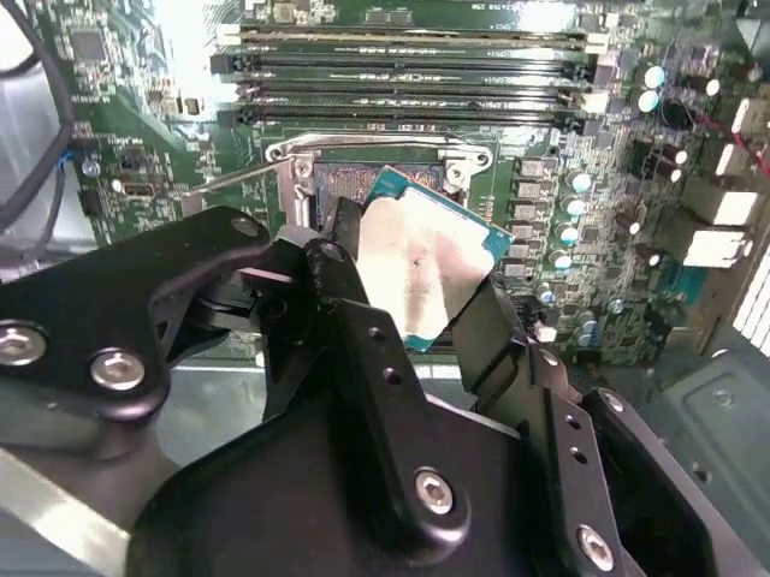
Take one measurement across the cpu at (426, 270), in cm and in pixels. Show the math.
True size ≈ 4.1 cm
Endpoints: (359, 228), (469, 297)
Size in the image = √((469 - 359)² + (297 - 228)²) = 130 px
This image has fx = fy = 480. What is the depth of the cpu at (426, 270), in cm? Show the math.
Depth = focal length × true size / size in the image = 480 × 4.1 / 130 = 15.1 cm
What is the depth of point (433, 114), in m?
0.207
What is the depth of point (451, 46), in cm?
19.4
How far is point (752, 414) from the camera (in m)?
0.188
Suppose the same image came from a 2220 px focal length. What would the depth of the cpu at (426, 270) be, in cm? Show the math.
Depth = focal length × true size / size in the image = 2220 × 4.1 / 130 = 70.0 cm
